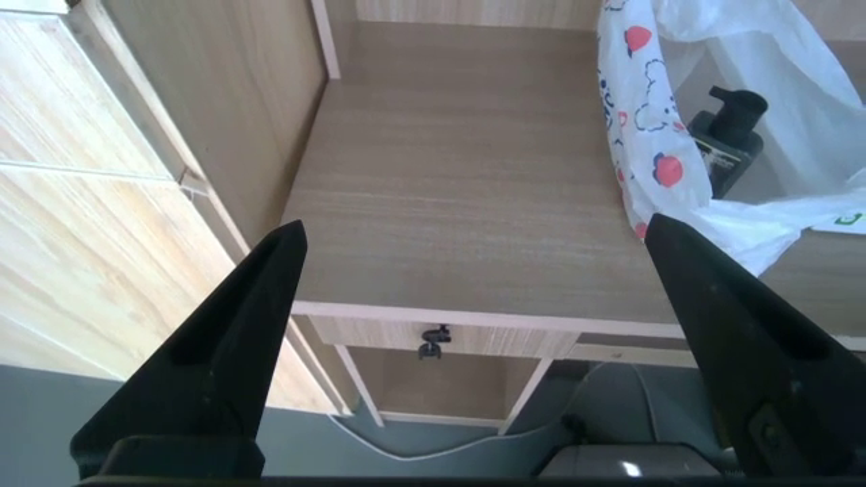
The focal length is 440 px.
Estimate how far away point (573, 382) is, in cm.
104.1
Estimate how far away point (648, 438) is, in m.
0.971
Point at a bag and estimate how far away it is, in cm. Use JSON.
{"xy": [681, 46], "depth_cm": 45.7}
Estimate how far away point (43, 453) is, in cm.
103.7
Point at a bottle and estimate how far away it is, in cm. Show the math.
Location: (728, 142)
Endpoints: (693, 119), (754, 157)
Apparent size = sqrt((754 - 693)**2 + (157 - 119)**2) = 72 px
Real size ~ 6.0 cm
Depth = focal length * real size / apparent size = 440 * 6.0 / 72 = 36.7 cm
